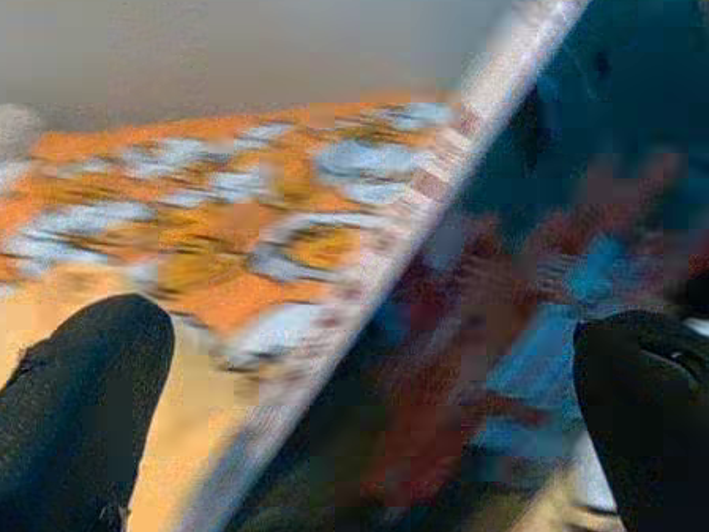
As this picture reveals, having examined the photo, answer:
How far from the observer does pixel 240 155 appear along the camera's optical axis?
114.4 cm

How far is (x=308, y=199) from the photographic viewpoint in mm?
929

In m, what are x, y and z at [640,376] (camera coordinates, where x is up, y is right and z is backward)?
(-0.014, 0.037, -0.085)

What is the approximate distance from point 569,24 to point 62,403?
0.286ft

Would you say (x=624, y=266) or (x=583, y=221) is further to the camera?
(x=624, y=266)

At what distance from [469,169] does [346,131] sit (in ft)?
3.748

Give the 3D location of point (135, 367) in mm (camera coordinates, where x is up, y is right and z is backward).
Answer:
(-14, -30, -85)

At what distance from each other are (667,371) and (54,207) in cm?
103.5

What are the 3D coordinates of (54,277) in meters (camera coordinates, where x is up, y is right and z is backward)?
(-0.011, -0.292, -0.603)

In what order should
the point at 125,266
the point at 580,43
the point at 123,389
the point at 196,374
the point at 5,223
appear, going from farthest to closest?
the point at 5,223 > the point at 125,266 > the point at 196,374 > the point at 580,43 > the point at 123,389

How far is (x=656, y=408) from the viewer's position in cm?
8.1

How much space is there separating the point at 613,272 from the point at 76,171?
114.6cm

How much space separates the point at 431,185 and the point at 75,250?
82.2 cm

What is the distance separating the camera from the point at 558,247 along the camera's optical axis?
128 mm

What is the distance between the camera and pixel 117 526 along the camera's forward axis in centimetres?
7.7

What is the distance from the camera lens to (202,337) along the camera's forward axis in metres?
0.627

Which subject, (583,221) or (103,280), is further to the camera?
(103,280)

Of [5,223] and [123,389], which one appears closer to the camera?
[123,389]

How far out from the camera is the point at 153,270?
735mm

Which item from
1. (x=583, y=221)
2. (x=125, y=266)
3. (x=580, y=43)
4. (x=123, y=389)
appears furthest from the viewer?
(x=125, y=266)

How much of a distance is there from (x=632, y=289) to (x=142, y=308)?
0.120 m

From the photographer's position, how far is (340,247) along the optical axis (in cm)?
78.4

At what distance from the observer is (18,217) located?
95.5cm
